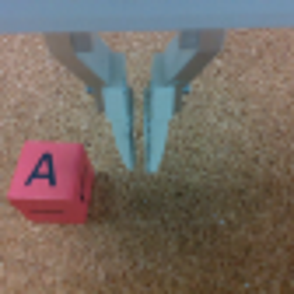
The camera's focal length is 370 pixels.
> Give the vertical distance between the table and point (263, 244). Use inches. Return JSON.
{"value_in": 0.0}
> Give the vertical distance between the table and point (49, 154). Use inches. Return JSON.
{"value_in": 1.4}
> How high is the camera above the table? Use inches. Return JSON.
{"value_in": 7.9}
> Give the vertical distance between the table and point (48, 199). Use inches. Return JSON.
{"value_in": 1.3}
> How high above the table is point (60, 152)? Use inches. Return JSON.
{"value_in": 1.4}
